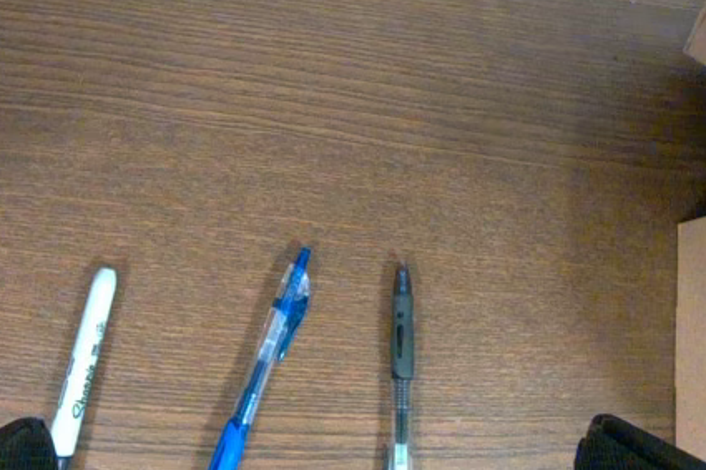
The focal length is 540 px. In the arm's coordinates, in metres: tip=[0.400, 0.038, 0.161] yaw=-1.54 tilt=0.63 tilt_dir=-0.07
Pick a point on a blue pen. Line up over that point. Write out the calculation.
Blue pen: at (293, 298)
Spot straight below the gripper: (298, 383)
Offset right in the picture ~ -0.004 m
Offset up in the picture ~ 0.041 m
Picture right, in the arm's axes = (cos(yaw), sin(yaw)) = (cos(-1.54), sin(-1.54)) = (0.031, -1.000)
Picture up, in the arm's axes = (-sin(yaw), cos(yaw)) = (1.000, 0.031)
Move = offset right * picture right + offset up * picture up = -0.004 * (0.031, -1.000) + 0.041 * (1.000, 0.031) = (0.041, 0.005) m
Target = tip + move = (0.400, 0.038) + (0.041, 0.005) = (0.441, 0.043) m
Length of the move = sqrt(0.041**2 + 0.005**2) = 0.041 m
Already lined up (within 0.02 m)? 0.041 >= 0.02, so no
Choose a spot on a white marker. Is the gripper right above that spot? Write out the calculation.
White marker: at (67, 421)
Spot straight below the gripper: (298, 383)
Offset right in the picture ~ -0.105 m
Offset up in the picture ~ -0.017 m
Picture right, in the arm's axes = (cos(yaw), sin(yaw)) = (cos(-1.54), sin(-1.54)) = (0.031, -1.000)
Picture up, in the arm's axes = (-sin(yaw), cos(yaw)) = (1.000, 0.031)
Move = offset right * picture right + offset up * picture up = -0.105 * (0.031, -1.000) + (-0.017) * (1.000, 0.031) = (-0.020, 0.104) m
Target = tip + move = (0.400, 0.038) + (-0.020, 0.104) = (0.380, 0.142) m
Length of the move = sqrt((-0.020)**2 + 0.104**2) = 0.106 m
Lined up (within 0.02 m)? 0.106 >= 0.02, so no
